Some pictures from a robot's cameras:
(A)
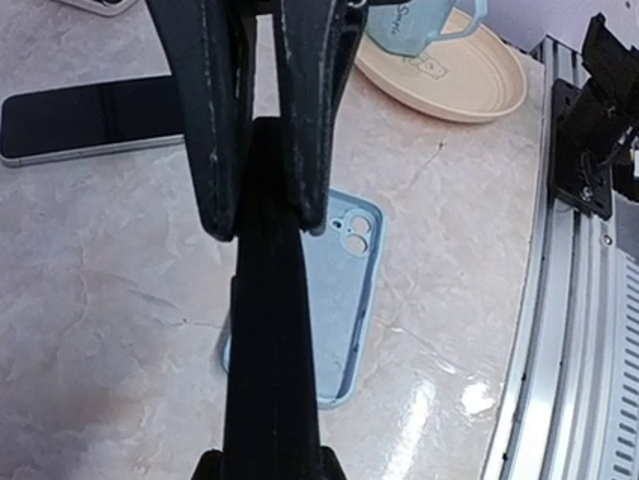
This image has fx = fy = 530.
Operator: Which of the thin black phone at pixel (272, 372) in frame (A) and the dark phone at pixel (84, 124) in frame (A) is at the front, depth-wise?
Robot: That's the thin black phone.
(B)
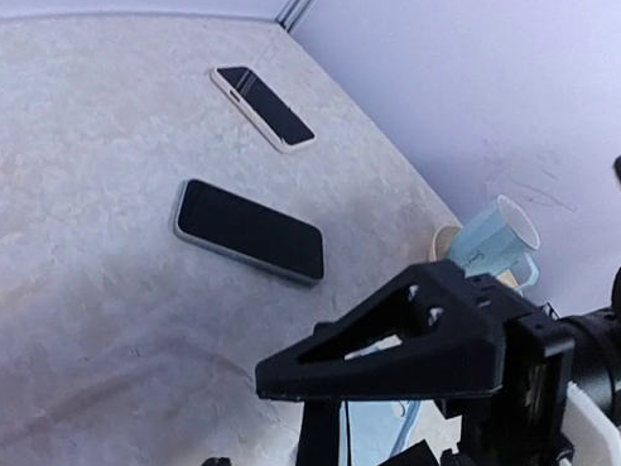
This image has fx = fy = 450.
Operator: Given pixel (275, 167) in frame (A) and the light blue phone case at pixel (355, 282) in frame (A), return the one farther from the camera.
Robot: The light blue phone case at pixel (355, 282) in frame (A) is further.
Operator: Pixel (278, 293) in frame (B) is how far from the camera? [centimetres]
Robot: Maybe 39 cm.
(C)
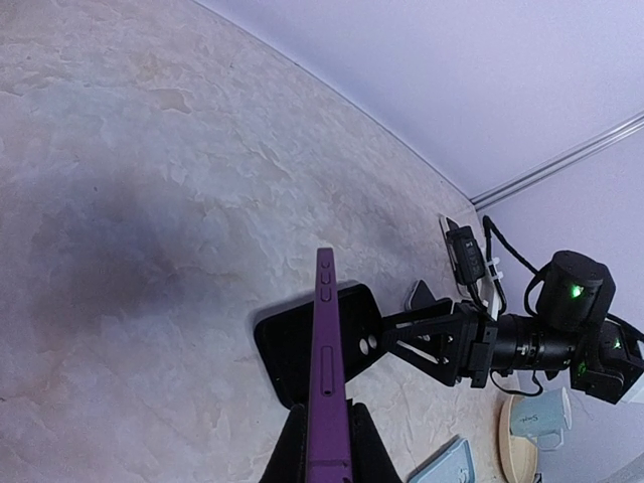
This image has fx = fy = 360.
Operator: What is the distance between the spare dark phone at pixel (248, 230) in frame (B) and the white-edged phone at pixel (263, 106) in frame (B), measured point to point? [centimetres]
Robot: About 20 cm.
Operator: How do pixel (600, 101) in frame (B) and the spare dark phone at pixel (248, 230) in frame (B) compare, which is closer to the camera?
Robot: The spare dark phone at pixel (248, 230) in frame (B) is closer to the camera.
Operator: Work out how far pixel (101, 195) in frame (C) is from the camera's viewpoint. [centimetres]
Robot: The camera is 20 cm from pixel (101, 195) in frame (C).
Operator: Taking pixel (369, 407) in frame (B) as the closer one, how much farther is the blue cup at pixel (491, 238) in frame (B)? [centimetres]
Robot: My estimate is 14 cm.
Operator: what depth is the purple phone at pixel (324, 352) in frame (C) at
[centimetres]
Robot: 9 cm.
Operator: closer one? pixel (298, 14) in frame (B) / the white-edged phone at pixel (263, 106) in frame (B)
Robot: Should be the white-edged phone at pixel (263, 106) in frame (B).
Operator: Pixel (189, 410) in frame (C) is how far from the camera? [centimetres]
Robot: Depth: 19 cm.
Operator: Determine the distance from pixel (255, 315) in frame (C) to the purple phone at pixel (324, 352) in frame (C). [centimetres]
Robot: approx 19 cm
